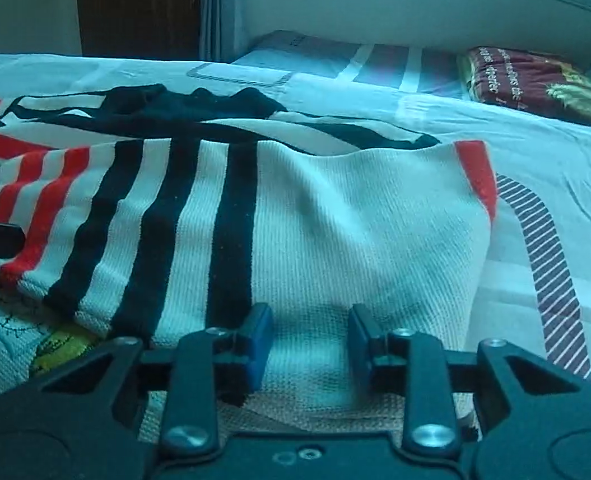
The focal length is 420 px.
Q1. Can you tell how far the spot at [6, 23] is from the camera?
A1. 150.6 cm.

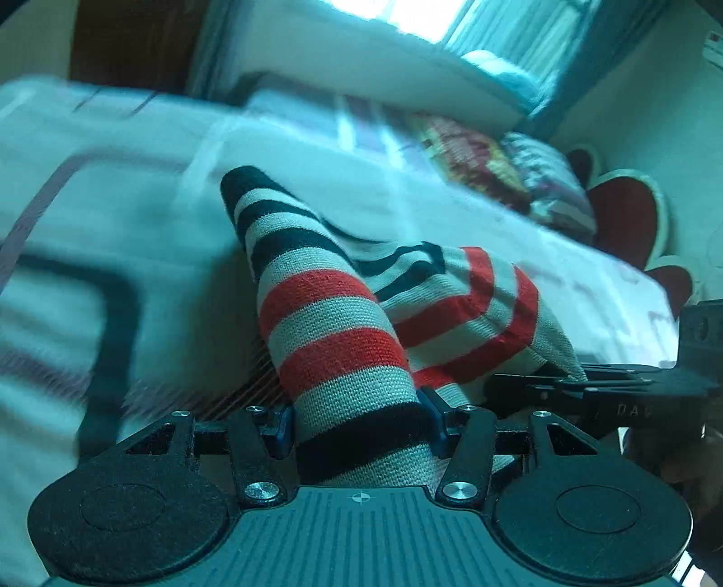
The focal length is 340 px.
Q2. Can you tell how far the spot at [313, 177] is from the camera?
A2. 40.0 cm.

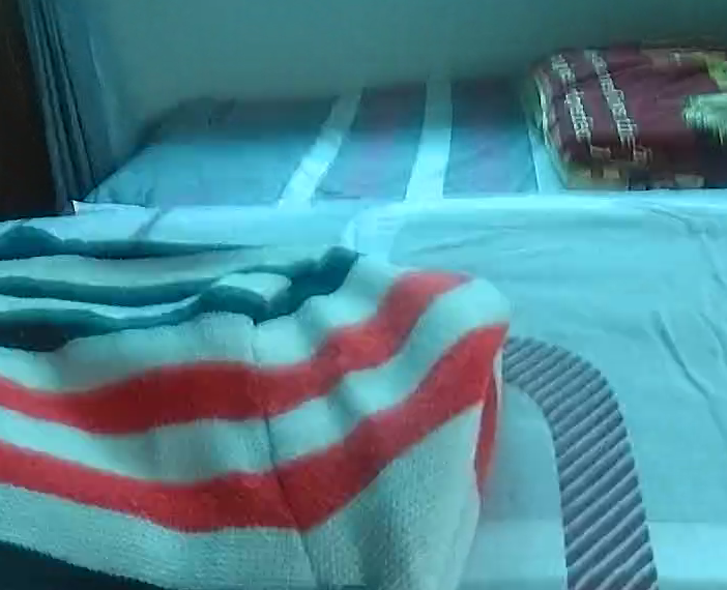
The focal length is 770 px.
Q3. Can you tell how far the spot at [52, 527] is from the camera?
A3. 14.7 cm.

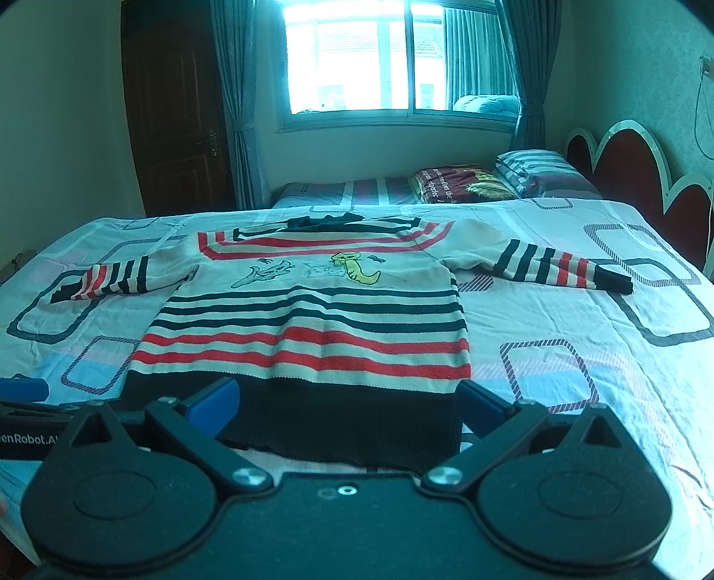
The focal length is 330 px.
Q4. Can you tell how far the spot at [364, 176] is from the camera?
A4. 209.5 cm.

